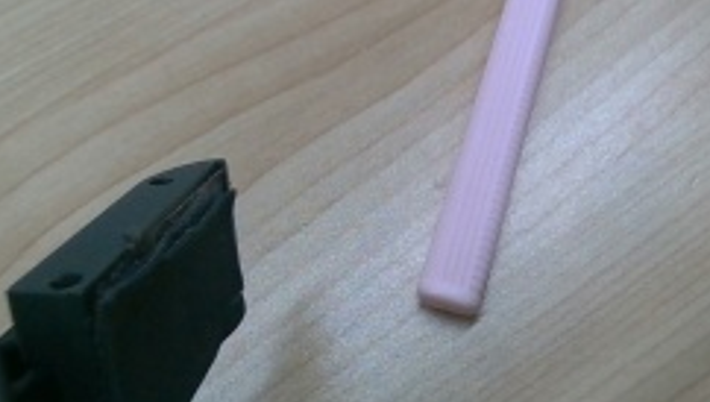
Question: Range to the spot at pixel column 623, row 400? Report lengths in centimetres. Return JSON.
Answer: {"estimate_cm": 11}

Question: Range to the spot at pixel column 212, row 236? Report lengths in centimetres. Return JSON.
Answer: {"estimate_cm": 9}

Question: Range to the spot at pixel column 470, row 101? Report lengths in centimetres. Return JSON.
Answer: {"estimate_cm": 15}

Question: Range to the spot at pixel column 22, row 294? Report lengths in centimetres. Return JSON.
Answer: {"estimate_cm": 7}

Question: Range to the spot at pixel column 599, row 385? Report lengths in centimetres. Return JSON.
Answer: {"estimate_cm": 12}

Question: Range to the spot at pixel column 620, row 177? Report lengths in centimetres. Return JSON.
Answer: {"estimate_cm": 13}

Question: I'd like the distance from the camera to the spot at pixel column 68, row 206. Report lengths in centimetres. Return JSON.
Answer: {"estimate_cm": 15}

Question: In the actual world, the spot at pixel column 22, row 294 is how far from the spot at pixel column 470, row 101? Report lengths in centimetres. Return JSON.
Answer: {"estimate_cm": 10}

